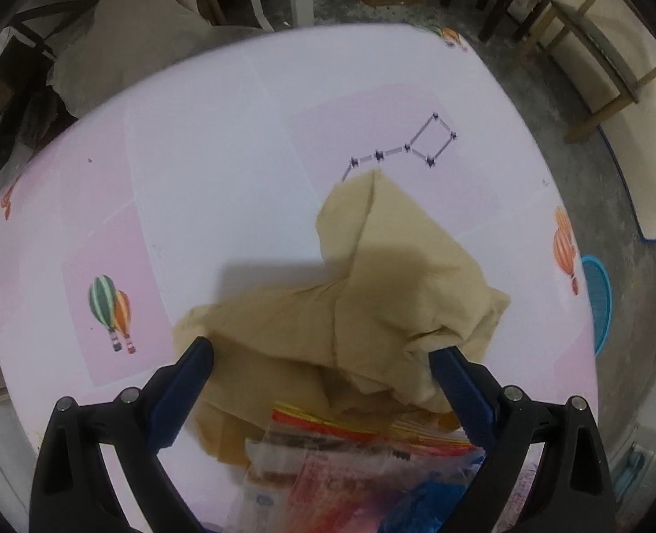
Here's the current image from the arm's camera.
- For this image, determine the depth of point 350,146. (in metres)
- About 0.134 m from the camera.
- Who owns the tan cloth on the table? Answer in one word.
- Unknown
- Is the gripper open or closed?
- The gripper is open.
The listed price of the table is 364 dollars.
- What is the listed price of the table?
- The listed price of the table is 364 dollars.
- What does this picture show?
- A two-fingered gripper is held over a pale pink and white table with balloon designs, on which lie a crumpled tan cloth and some clear plastic bags.
